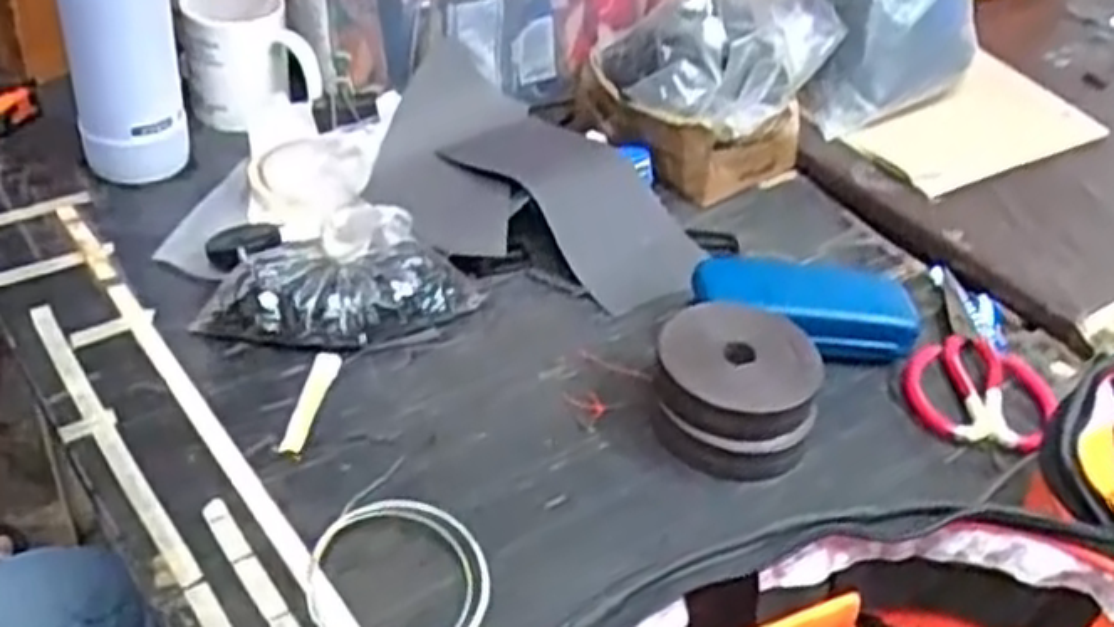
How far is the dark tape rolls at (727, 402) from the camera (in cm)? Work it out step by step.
Edge pixels: (737, 303), (737, 480)
Real span across the line of sight ≈ 10.8 cm
Span in pixels = 480 - 303 = 177 px
Focal length ≈ 1130 px
Depth = focal length * real span / span in pixels = 1130 * 10.8 / 177 = 68.9 cm
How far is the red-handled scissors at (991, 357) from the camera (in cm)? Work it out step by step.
Edge pixels: (932, 268), (1055, 409)
Real span across the line of sight ≈ 12.9 cm
Span in pixels = sqrt((1055 - 932)^2 + (409 - 268)^2) = 187 px
Depth = focal length * real span / span in pixels = 1130 * 12.9 / 187 = 78.0 cm
